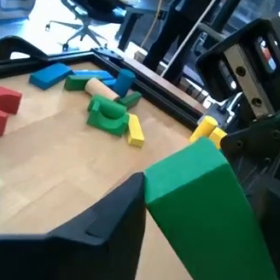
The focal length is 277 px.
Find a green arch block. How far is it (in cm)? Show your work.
Position in the image: (202, 214)
Endpoints: (171, 245), (249, 206)
Span in pixels = √((249 − 171)² + (245 − 206)²) = 87 px
Actual span ≈ 2.9 cm
Distance from the camera = focal length × actual span / span in pixels = 277 × 2.9 / 87 = 9.2 cm
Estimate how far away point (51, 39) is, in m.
2.71
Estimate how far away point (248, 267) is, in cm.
9.6
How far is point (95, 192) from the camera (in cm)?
33.4
